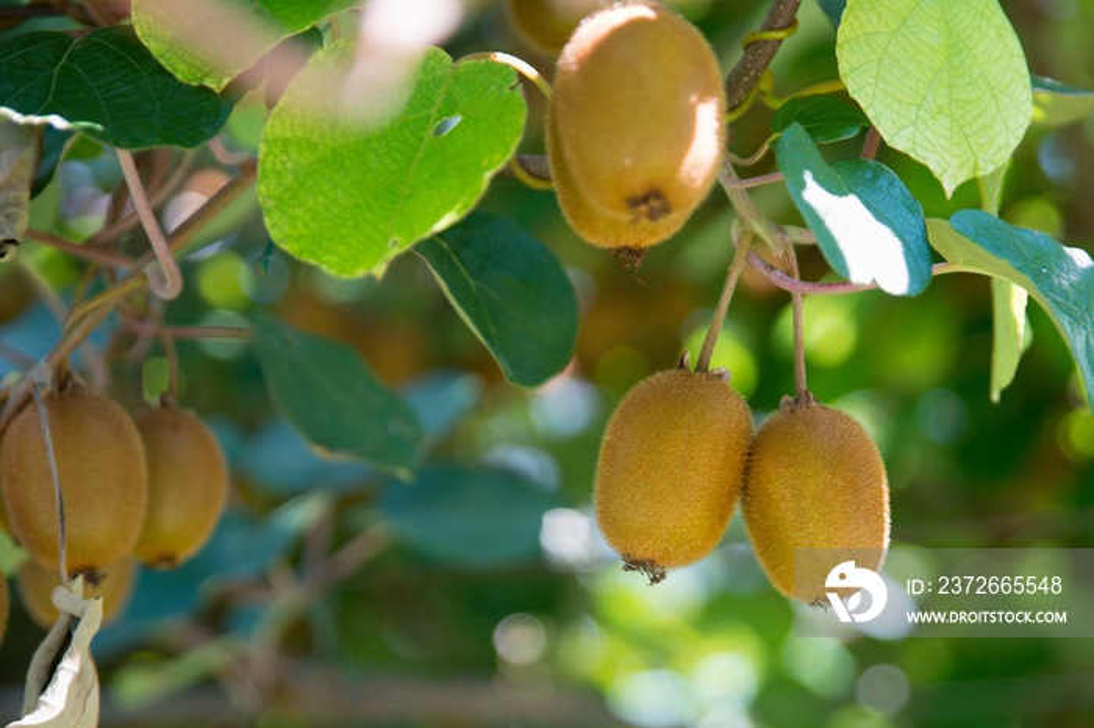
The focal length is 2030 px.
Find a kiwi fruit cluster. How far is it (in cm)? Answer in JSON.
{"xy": [729, 466], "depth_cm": 66.0}
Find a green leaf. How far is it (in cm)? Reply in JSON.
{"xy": [383, 158], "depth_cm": 62.8}
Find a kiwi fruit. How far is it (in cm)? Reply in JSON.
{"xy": [671, 469], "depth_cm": 64.9}
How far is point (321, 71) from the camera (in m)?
0.623
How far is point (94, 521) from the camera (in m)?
0.699
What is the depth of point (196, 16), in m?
0.648
